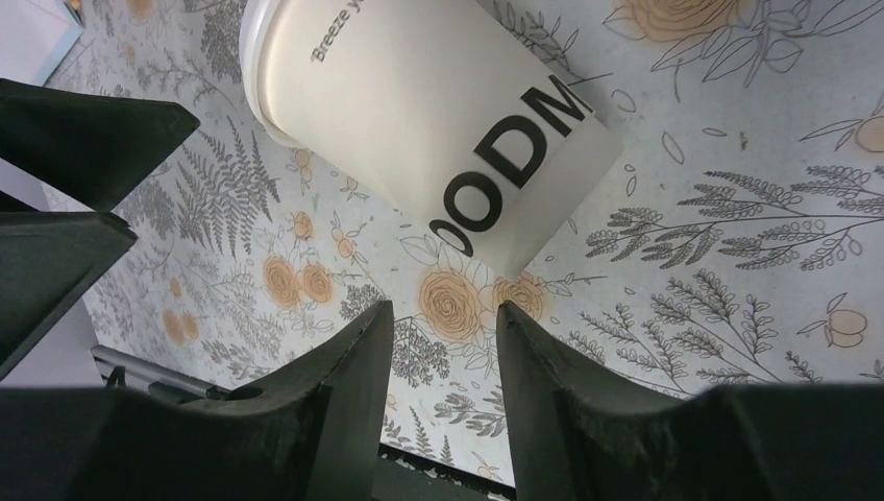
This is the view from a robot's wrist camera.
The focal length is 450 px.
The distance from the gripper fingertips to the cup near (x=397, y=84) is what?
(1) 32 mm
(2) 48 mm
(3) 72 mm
(3) 72 mm
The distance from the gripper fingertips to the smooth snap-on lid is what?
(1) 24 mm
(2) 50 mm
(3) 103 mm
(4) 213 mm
(3) 103 mm
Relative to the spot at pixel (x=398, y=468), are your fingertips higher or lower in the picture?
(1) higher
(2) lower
(1) higher
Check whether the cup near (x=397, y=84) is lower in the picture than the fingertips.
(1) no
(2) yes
(1) no
